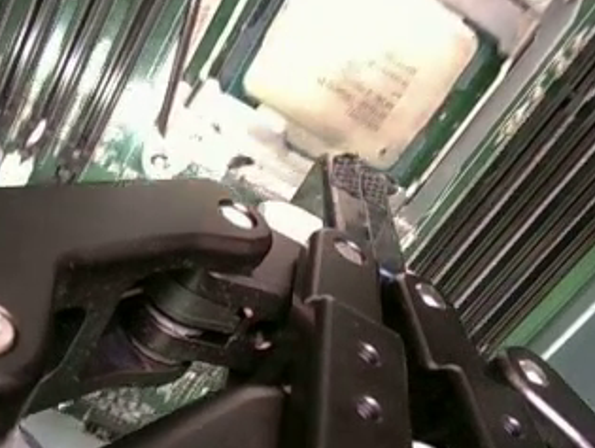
At what distance from the camera does the spot at (118, 411) appear?
A: 9.3 inches
B: 15.2 inches
Answer: A
Checking: how far is the spot at (512, 95) from my camera right now?
A: 7.2 inches
B: 4.2 inches
Answer: A
I'm wondering how far the spot at (441, 284) is from the spot at (544, 216).
A: 1.3 inches
B: 0.6 inches
Answer: A
Please tell me the depth of the spot at (544, 216) as seen from the camera.
A: 31.9 inches
B: 7.8 inches
C: 15.7 inches
D: 64.5 inches
Answer: B
Between the spot at (441, 284) and the spot at (63, 352), which is at greater depth?
A: the spot at (441, 284)
B: the spot at (63, 352)
Answer: A
